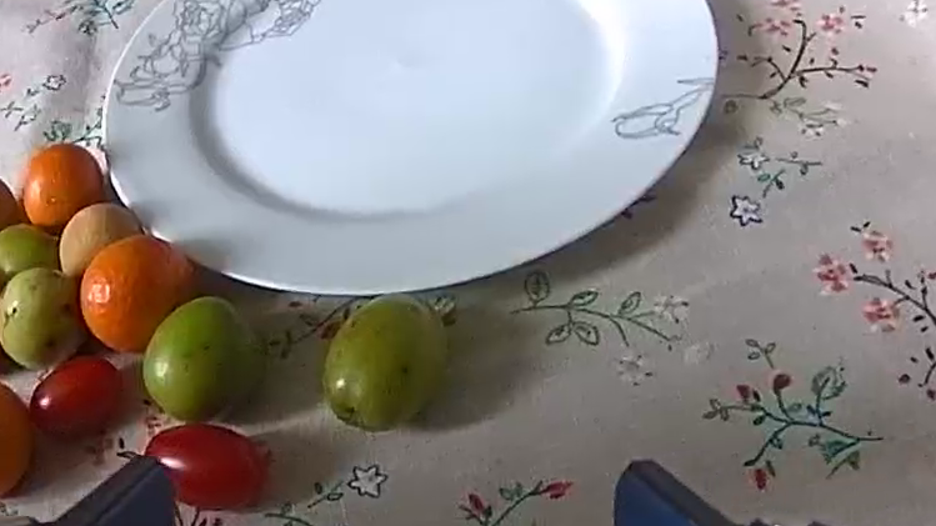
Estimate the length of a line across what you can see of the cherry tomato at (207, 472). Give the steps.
Physical span ≈ 2.1 cm
Edge pixels: (207, 424), (207, 510)
Span in the image = 510 - 424 = 86 px
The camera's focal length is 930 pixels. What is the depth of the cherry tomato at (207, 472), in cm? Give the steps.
Depth = focal length × physical span / span in the image = 930 × 2.1 / 86 = 22.7 cm
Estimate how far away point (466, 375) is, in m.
0.24
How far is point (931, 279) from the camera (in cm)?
22.6
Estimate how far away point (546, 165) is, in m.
0.27
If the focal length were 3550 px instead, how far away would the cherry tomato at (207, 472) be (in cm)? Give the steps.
Depth = focal length × physical span / span in the image = 3550 × 2.1 / 86 = 86.7 cm
